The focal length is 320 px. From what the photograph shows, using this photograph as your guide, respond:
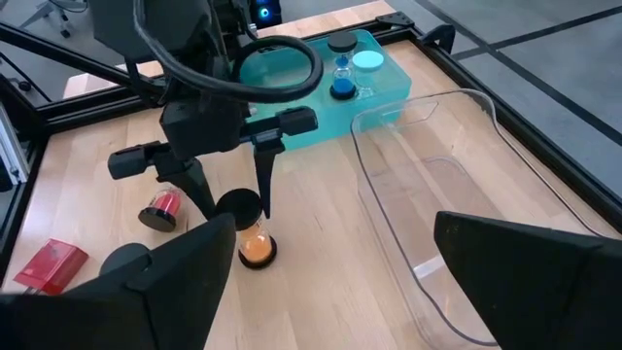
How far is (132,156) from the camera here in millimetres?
256

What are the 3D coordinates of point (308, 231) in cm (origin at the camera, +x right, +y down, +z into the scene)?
(-0.1, 7.4, 39.7)

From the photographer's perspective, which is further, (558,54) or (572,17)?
(572,17)

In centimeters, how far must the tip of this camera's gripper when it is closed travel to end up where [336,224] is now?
29.6

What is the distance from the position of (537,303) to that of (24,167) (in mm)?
670

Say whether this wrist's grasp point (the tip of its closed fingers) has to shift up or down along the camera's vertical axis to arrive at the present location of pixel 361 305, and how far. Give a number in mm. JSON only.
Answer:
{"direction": "down", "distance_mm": 123}

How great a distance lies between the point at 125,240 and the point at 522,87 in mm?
2055

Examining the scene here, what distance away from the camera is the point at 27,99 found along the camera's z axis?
529 millimetres

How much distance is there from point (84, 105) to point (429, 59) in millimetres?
660

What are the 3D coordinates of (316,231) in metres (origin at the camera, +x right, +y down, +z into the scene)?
(0.009, 0.074, 0.396)

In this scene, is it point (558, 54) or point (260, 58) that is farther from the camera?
point (558, 54)

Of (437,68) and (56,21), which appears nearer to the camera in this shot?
(437,68)

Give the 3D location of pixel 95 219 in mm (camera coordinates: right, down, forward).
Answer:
(-300, 65, 441)

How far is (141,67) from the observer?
2.205 feet

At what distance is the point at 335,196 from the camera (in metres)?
0.426

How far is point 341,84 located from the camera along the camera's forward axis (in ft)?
1.784

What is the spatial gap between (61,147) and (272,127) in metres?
0.477

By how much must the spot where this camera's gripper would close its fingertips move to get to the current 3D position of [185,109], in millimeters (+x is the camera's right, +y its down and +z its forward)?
(-97, -63, 111)

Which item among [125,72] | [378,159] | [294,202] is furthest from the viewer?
[125,72]

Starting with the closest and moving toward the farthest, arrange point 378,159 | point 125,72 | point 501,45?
point 378,159
point 125,72
point 501,45

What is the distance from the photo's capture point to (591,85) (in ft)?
5.660

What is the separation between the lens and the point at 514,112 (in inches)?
18.45

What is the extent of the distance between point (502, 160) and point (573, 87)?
5.945ft

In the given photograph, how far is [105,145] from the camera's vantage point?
1.758 ft

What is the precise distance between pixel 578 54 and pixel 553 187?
2124 mm

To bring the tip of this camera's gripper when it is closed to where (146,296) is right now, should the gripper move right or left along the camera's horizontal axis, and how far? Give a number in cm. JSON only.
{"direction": "left", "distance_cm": 4.1}

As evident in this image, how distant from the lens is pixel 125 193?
465 millimetres
